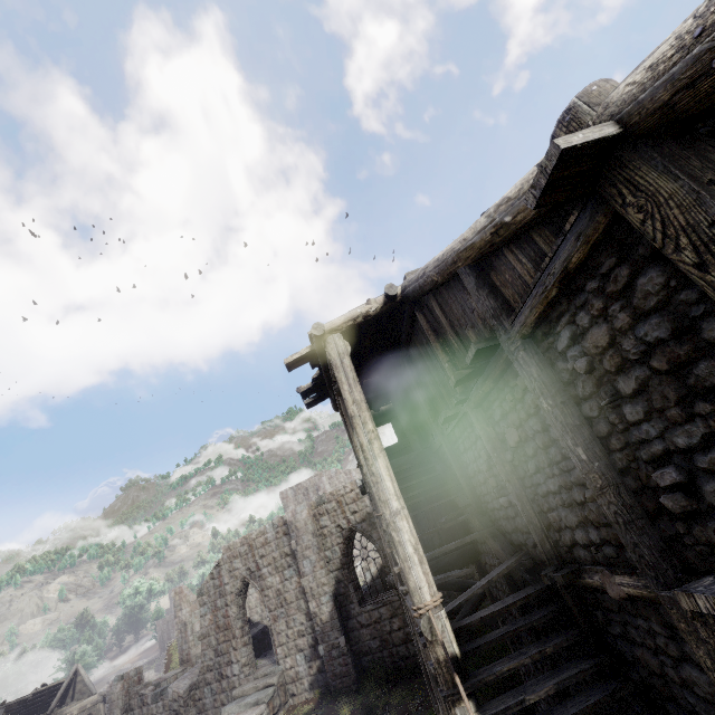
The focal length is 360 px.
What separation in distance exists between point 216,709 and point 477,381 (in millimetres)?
21626

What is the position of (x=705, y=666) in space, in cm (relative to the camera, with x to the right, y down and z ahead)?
(292, 260, 300)

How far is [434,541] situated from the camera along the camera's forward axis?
9.81 metres

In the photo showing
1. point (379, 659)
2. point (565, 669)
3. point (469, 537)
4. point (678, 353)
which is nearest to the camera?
point (678, 353)

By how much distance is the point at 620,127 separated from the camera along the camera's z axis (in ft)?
7.76

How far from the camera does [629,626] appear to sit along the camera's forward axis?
163 inches

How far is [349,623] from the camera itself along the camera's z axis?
51.1ft

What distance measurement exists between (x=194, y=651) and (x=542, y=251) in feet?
102

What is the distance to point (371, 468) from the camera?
6336 millimetres

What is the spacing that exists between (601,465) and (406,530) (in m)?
3.23

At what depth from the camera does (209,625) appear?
60.6 feet

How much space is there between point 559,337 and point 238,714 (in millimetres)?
19909

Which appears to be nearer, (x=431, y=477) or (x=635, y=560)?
(x=635, y=560)

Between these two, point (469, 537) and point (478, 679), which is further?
point (469, 537)

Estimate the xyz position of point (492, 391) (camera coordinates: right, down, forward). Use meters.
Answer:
(2.19, 0.56, 5.82)

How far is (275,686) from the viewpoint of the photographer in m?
15.5

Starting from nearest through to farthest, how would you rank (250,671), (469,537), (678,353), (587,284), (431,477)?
1. (678,353)
2. (587,284)
3. (469,537)
4. (431,477)
5. (250,671)

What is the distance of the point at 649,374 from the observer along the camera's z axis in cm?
289

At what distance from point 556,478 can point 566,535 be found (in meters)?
0.88

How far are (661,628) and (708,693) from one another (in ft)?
1.64

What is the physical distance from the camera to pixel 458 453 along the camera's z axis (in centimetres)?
845

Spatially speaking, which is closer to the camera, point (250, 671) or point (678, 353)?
point (678, 353)

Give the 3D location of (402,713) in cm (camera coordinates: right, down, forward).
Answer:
(150, 1180, 1186)
